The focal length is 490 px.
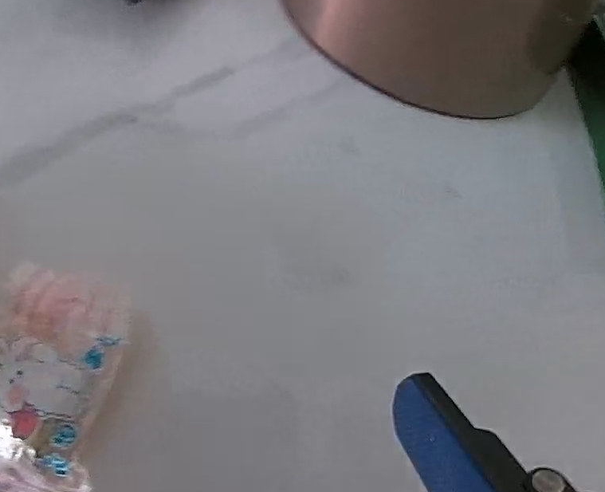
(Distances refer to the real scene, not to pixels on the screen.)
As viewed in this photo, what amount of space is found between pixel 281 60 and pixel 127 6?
2.99 inches

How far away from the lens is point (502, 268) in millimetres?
170

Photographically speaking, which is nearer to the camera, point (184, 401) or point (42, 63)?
point (184, 401)

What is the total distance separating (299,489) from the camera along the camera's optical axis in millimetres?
135

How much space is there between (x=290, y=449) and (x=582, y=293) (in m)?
0.127

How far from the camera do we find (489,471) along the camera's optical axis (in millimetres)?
77

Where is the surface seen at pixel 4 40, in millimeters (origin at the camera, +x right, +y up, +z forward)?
(-130, 95, 178)

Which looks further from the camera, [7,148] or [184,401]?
[7,148]

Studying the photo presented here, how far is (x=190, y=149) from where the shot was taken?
0.554 feet

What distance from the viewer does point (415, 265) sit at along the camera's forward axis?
0.543 feet

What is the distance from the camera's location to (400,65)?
0.569 ft

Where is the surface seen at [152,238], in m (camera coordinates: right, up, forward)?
(-0.049, 0.003, 0.155)

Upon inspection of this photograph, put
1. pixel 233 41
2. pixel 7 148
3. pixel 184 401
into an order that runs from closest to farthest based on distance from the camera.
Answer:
pixel 184 401, pixel 7 148, pixel 233 41

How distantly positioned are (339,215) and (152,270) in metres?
0.065

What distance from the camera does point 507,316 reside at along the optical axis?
164 mm

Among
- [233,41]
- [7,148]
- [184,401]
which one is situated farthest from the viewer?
[233,41]

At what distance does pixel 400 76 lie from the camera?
0.583 ft

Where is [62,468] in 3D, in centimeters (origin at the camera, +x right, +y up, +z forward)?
(-6.2, -6.1, 11.1)

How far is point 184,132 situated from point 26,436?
0.116 meters

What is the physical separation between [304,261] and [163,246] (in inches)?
1.82

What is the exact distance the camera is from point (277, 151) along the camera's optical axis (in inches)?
6.83

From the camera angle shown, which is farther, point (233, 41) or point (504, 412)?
point (233, 41)

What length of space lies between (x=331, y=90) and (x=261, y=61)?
0.030m
